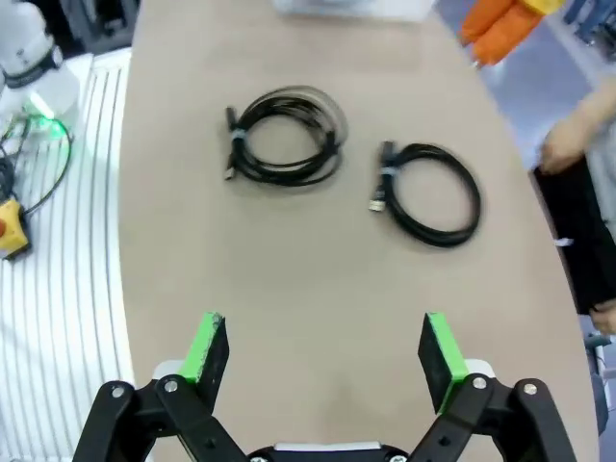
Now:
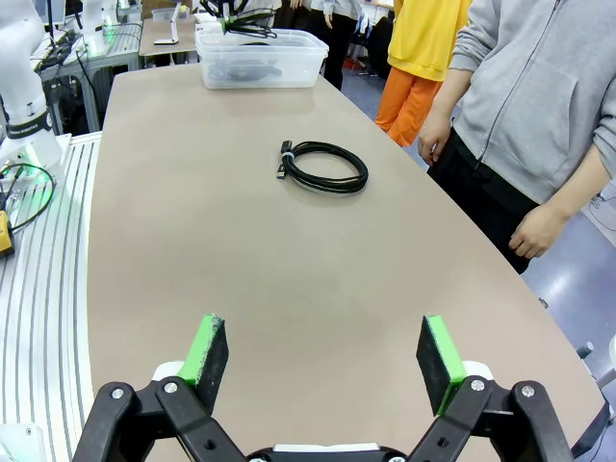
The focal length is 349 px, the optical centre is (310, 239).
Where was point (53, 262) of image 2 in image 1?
[80, 263]
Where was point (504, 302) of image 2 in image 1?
[572, 406]
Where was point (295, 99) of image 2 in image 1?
[396, 43]
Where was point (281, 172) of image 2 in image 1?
[382, 201]
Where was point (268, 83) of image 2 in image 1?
[362, 11]
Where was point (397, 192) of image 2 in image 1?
[515, 243]
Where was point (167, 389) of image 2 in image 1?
on the gripper
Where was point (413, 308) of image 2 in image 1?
hidden
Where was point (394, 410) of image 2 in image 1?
out of view
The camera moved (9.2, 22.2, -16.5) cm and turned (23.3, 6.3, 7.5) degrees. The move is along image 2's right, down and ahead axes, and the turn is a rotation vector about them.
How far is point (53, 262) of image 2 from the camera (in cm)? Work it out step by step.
Same point in image 1: (80, 263)
Lens distortion: too large to triangulate
Depth by eye ≈ 54.0 cm
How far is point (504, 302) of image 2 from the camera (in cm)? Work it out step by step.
Same point in image 1: (572, 406)
Lens distortion: too large to triangulate
Depth by eye ≈ 43.9 cm
